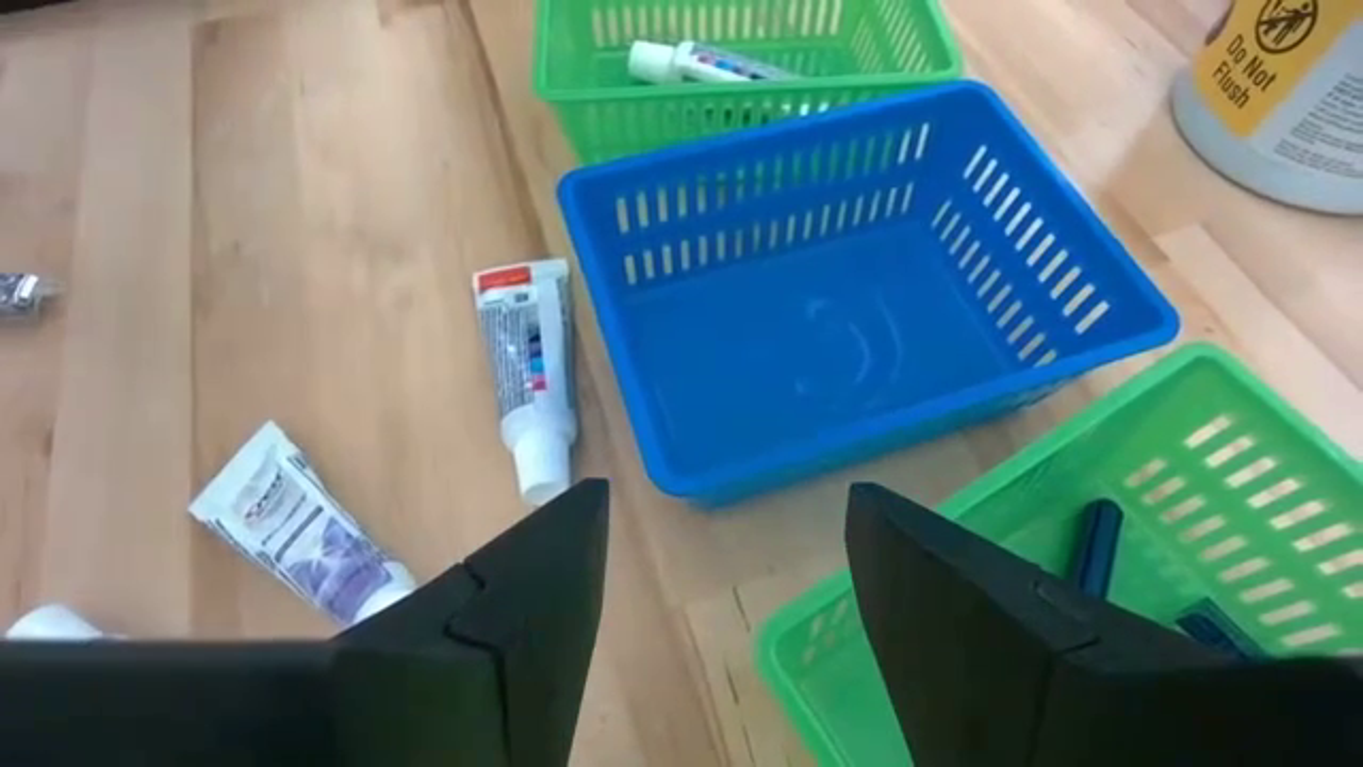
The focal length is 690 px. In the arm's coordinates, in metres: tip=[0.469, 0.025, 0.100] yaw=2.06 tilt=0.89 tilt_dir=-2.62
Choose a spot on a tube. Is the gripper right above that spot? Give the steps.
Tube: pixel (522, 297)
Going straight down, the gripper lands at: (725, 639)
Error right in the image ≈ -0.073 m
Error up in the image ≈ 0.121 m
Image right, in the arm's axes = (cos(yaw), sin(yaw)) = (cos(2.06), sin(2.06)) = (-0.470, 0.883)
Image up, in the arm's axes = (-sin(yaw), cos(yaw)) = (-0.883, -0.470)
Move = error right * image right + error up * image up = -0.073 * (-0.470, 0.883) + 0.121 * (-0.883, -0.470) = (-0.073, -0.121) m
Target = tip + move = (0.469, 0.025) + (-0.073, -0.121) = (0.396, -0.096) m
Length of the move = sqrt((-0.073)^2 + (-0.121)^2) = 0.141 m
Lined up (within 0.02 m)? 0.141 >= 0.02, so no
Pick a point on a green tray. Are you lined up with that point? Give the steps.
Green tray: pixel (1227, 478)
Going straight down, the gripper lands at: (725, 639)
Error right in the image ≈ 0.144 m
Error up in the image ≈ 0.038 m
Image right, in the arm's axes = (cos(yaw), sin(yaw)) = (cos(2.06), sin(2.06)) = (-0.470, 0.883)
Image up, in the arm's axes = (-sin(yaw), cos(yaw)) = (-0.883, -0.470)
Move = error right * image right + error up * image up = 0.144 * (-0.470, 0.883) + 0.038 * (-0.883, -0.470) = (-0.101, 0.109) m
Target = tip + move = (0.469, 0.025) + (-0.101, 0.109) = (0.368, 0.134) m
Length of the move = sqrt((-0.101)^2 + 0.109^2) = 0.149 m
Lined up (within 0.02 m)? 0.149 >= 0.02, so no
